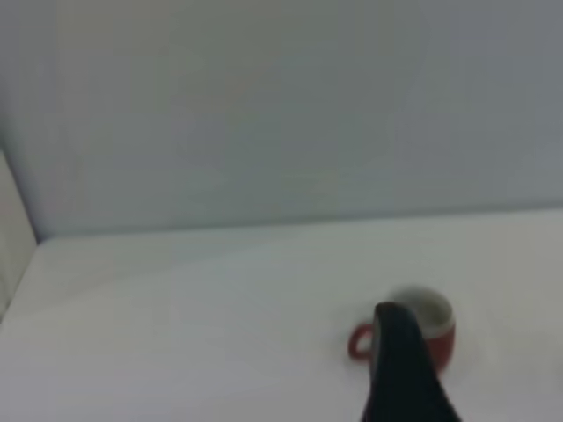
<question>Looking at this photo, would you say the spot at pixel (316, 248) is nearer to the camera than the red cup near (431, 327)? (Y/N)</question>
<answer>N</answer>
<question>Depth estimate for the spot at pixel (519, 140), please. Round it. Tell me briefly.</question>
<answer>The depth is 33 inches.</answer>
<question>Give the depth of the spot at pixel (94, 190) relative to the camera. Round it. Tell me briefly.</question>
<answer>That's 33 inches.</answer>
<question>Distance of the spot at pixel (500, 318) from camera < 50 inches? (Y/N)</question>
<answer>Y</answer>
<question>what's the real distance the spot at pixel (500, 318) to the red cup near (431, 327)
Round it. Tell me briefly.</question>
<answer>That's roughly 5 inches.</answer>
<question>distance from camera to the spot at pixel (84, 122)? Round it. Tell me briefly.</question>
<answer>It's about 30 inches away.</answer>
